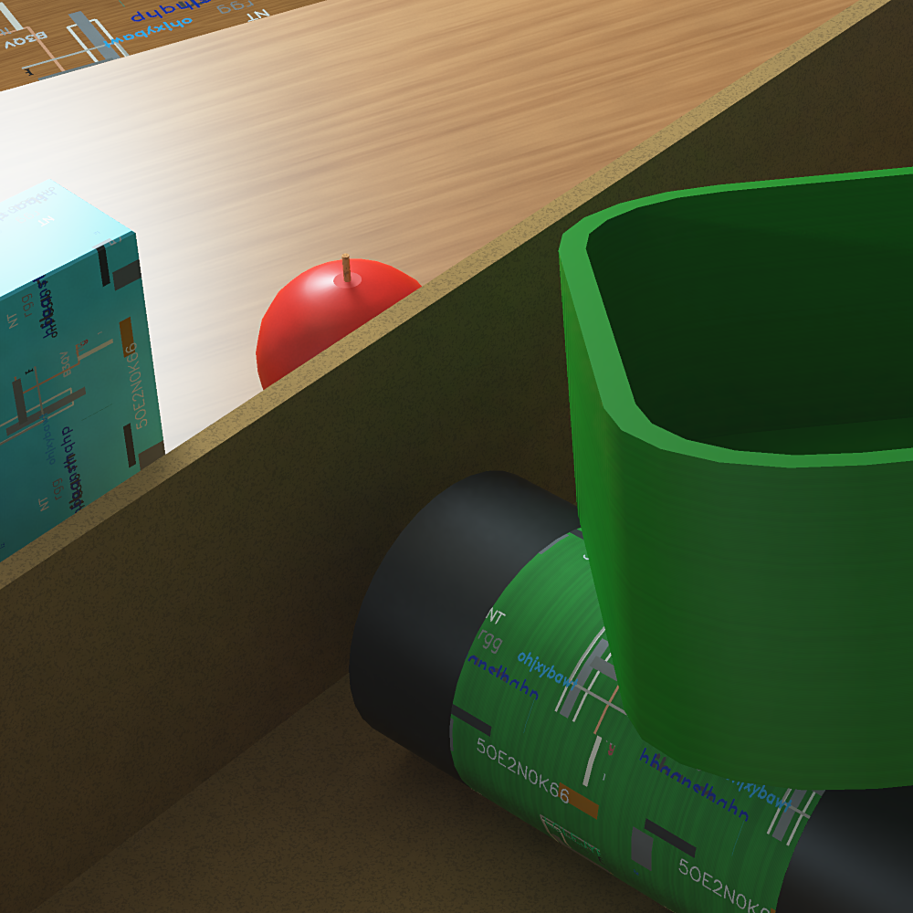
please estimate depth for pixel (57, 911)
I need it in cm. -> 82 centimeters
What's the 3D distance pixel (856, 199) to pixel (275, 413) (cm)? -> 19 centimeters
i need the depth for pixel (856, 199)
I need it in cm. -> 84 centimeters
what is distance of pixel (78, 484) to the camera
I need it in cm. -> 82 centimeters
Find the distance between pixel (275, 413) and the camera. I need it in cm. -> 81 centimeters
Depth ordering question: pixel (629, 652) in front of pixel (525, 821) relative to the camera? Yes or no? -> yes
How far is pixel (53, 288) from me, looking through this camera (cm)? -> 78 centimeters
